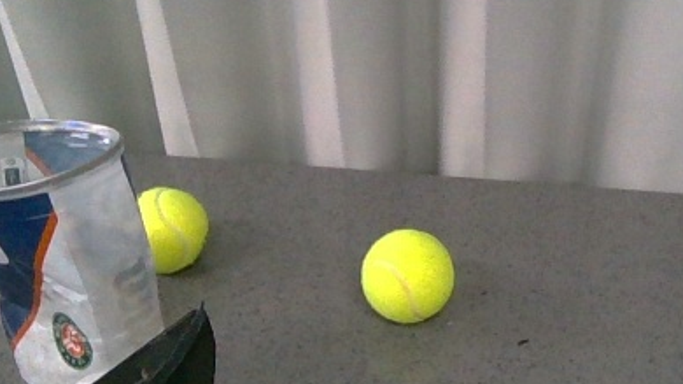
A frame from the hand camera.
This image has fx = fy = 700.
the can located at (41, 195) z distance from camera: 311 millimetres.
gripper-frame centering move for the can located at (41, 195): 186 millimetres to the left, 92 millimetres down.
